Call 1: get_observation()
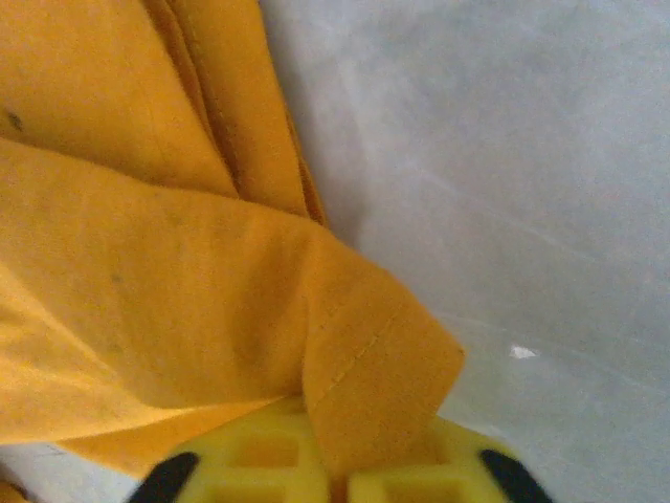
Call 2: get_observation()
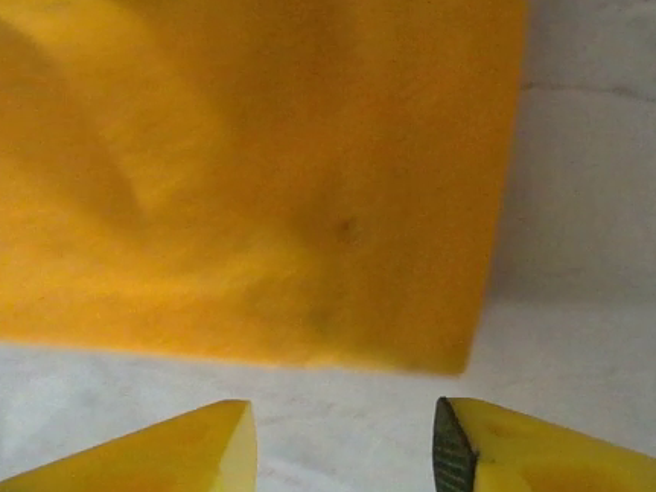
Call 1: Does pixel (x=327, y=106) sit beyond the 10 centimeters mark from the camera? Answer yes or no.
No
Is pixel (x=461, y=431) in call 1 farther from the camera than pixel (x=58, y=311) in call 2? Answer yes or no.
No
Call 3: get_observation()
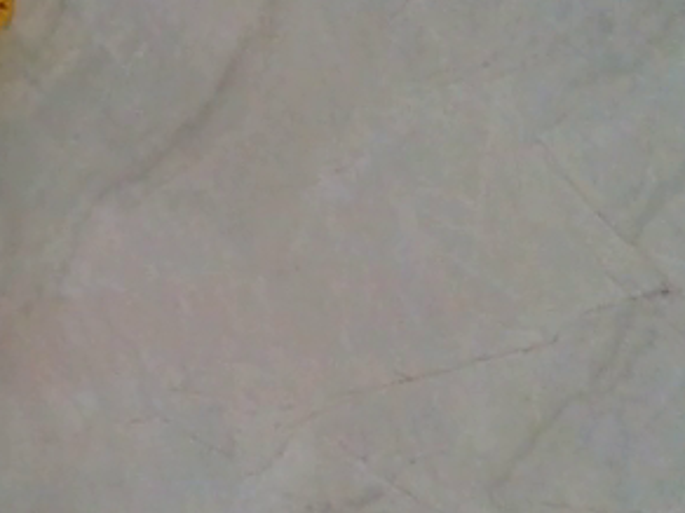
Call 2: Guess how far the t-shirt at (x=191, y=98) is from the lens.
8.9 centimeters
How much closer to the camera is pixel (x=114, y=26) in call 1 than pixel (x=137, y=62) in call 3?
36.1 centimeters
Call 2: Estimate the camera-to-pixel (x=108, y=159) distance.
9.9 centimeters
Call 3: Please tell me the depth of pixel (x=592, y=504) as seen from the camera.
28.0 centimeters
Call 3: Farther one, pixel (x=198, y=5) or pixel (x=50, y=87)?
Pixel (x=50, y=87)
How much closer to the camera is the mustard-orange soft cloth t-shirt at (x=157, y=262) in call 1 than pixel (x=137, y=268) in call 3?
36.9 centimeters
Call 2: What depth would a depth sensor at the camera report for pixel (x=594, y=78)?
7.7 centimeters
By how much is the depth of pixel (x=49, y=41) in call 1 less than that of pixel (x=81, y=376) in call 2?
7.2 centimeters
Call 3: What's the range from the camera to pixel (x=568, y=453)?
28.5 centimeters
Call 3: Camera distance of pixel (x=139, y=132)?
44.3 centimeters
